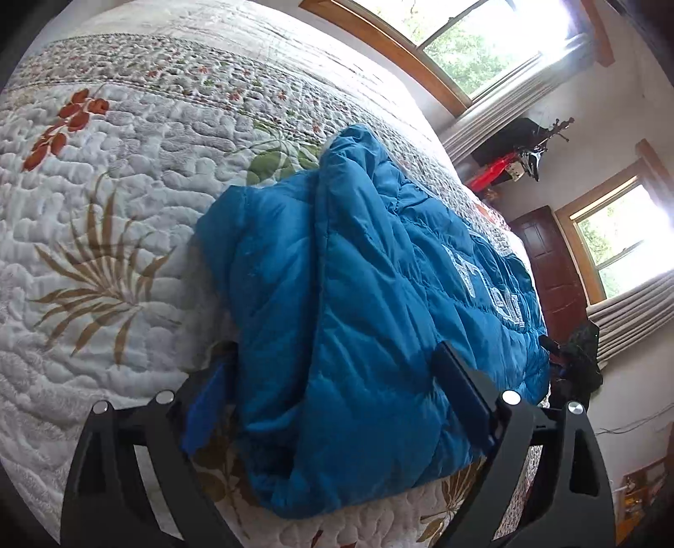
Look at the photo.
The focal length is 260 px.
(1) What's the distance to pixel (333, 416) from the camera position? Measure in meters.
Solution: I'd estimate 0.083 m.
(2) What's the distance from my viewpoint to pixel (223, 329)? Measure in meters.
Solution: Its depth is about 0.130 m.
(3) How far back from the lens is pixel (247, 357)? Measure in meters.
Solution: The depth is 0.096 m.
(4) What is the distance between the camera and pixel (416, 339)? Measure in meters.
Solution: Pixel (416, 339) sits about 0.103 m away.
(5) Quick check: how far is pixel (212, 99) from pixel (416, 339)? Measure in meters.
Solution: 0.268 m
